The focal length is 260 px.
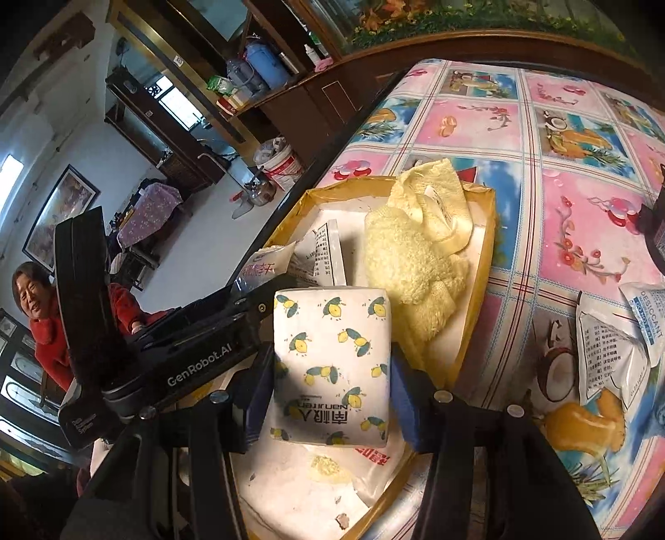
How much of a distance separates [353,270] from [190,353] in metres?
0.145

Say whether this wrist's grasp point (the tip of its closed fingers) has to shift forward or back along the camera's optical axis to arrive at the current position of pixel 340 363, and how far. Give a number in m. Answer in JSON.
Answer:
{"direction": "back", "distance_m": 0.027}

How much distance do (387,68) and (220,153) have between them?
3155 millimetres

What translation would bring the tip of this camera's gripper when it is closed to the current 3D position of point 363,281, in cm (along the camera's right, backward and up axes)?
(2.5, -6.7, 3.6)

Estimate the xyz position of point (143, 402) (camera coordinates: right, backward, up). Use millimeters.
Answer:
(-75, -75, -49)

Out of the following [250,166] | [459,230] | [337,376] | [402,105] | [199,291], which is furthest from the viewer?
[250,166]

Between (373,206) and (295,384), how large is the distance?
0.166m

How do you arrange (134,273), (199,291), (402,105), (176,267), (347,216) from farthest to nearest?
(134,273)
(176,267)
(199,291)
(402,105)
(347,216)

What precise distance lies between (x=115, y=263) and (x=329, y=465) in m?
3.747

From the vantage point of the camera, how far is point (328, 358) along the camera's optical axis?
4.09 inches

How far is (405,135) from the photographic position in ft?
0.890

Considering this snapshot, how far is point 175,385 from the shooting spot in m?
0.086

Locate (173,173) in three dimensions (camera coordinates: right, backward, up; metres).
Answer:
(-2.472, -3.263, 1.712)

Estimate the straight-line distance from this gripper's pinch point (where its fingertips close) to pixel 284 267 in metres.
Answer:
0.071

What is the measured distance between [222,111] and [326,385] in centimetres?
208.1

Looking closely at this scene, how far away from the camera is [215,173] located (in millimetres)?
3178

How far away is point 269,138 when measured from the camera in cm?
176.9

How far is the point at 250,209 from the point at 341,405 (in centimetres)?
224.8

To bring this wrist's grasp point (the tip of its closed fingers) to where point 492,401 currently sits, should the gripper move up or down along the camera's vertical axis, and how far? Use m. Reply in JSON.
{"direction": "down", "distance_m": 0.033}

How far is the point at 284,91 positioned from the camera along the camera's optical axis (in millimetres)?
1113

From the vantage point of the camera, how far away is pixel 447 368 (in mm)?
135

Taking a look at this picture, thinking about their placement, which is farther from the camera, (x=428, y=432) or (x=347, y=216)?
(x=347, y=216)

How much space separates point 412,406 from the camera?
0.074 metres

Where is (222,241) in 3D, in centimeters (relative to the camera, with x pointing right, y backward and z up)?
(-95.4, -212.7, 36.1)

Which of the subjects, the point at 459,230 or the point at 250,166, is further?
the point at 250,166

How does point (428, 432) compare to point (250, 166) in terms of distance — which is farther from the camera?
point (250, 166)

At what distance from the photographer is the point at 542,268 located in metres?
0.131
